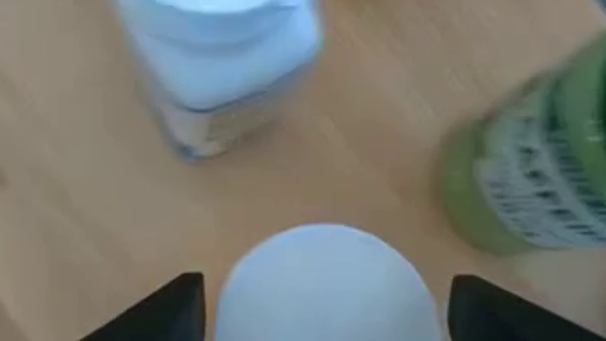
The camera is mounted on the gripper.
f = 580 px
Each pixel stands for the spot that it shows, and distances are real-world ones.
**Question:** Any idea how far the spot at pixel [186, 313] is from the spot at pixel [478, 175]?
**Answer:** 10.1 cm

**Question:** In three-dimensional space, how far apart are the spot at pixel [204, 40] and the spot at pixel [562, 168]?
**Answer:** 8.0 cm

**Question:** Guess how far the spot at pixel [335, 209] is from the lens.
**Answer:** 18.0 cm

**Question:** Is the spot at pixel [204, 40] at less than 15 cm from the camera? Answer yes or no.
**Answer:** Yes

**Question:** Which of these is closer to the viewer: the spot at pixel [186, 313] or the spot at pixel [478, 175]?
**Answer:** The spot at pixel [186, 313]

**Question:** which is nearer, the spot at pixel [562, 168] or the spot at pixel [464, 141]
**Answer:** The spot at pixel [562, 168]

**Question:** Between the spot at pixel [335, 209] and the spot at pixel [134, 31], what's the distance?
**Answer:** 8.8 cm

